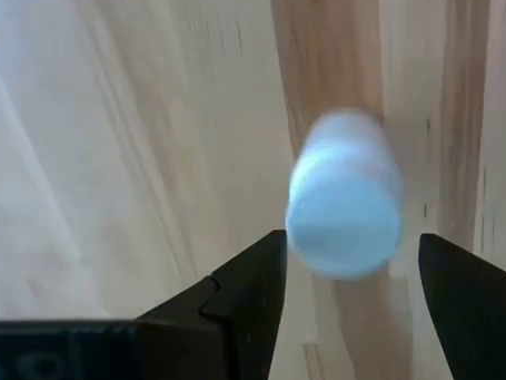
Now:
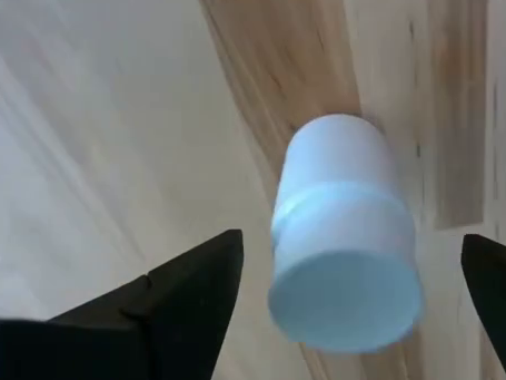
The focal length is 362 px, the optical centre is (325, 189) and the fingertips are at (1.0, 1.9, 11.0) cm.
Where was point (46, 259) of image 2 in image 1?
[118, 260]
